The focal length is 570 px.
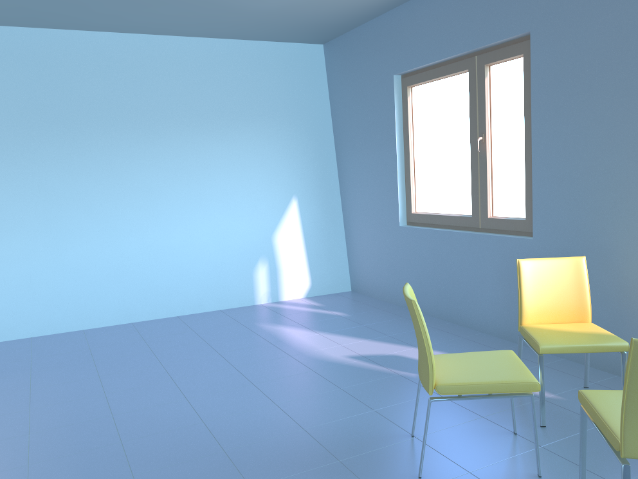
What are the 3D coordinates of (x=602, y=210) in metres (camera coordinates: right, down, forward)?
(1.55, -0.16, 3.11)

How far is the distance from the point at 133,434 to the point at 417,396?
4.47 feet

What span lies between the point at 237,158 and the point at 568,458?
3.89 meters

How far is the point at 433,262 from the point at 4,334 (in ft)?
11.4

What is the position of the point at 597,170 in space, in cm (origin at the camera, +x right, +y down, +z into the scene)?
(153, -38, 311)

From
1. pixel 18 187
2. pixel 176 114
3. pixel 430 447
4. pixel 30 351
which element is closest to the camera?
pixel 430 447

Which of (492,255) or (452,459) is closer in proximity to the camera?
(452,459)

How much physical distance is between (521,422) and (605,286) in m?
1.02

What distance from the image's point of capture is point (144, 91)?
5.01m

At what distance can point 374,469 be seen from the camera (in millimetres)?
2295

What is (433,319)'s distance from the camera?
4.51 m

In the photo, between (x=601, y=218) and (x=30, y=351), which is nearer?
(x=601, y=218)

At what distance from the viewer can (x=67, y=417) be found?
2.99 meters

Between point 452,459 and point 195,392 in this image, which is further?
point 195,392

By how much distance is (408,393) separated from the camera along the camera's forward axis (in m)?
3.05

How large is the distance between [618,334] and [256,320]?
2.74 m

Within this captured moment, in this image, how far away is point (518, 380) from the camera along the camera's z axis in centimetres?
213

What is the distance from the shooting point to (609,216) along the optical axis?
3078 mm

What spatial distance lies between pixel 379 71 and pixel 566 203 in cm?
224

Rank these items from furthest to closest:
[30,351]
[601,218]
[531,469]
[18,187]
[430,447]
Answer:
[18,187], [30,351], [601,218], [430,447], [531,469]

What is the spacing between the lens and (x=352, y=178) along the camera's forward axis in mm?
5549

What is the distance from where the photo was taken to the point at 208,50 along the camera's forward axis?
17.3 ft

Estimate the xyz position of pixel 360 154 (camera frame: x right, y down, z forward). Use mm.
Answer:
(390, -801, 5360)
